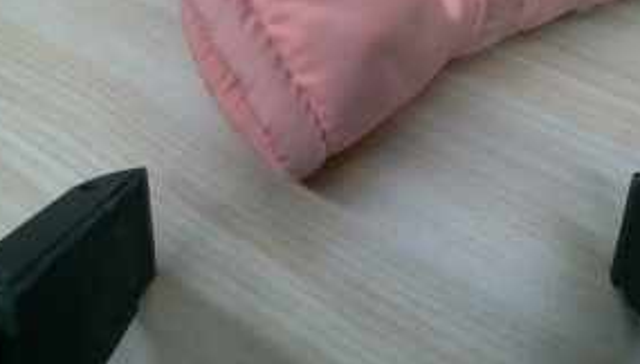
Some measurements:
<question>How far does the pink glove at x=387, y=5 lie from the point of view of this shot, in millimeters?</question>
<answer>80 mm</answer>
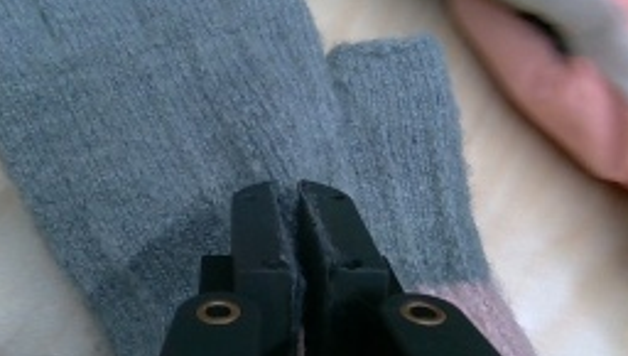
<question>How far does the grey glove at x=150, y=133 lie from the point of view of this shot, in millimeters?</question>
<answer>120 mm</answer>
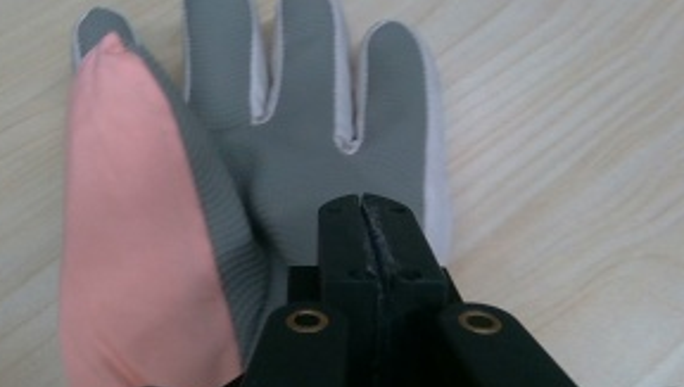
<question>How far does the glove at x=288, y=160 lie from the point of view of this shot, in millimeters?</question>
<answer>144 mm</answer>
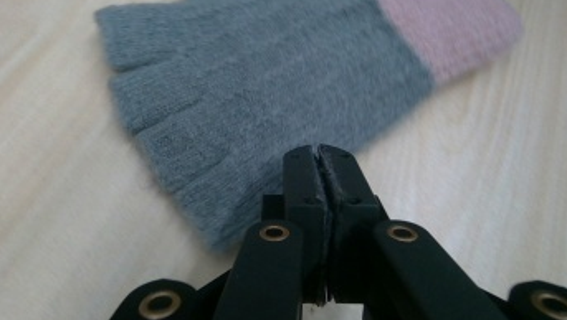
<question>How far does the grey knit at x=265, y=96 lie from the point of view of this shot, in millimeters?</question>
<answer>114 mm</answer>
